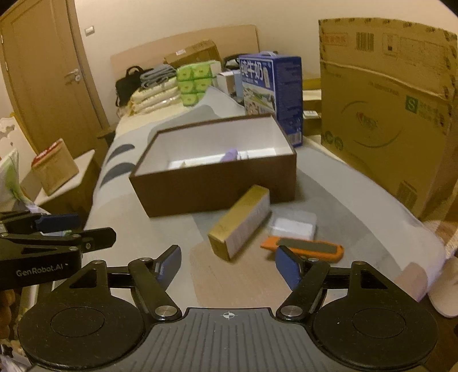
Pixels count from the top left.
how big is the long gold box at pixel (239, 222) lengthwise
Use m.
0.153m
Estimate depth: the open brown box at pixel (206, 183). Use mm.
417mm
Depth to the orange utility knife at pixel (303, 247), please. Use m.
0.326m
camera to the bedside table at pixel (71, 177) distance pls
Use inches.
35.4in
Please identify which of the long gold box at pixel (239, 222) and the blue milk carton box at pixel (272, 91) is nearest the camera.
The long gold box
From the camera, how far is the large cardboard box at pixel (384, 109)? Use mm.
323mm
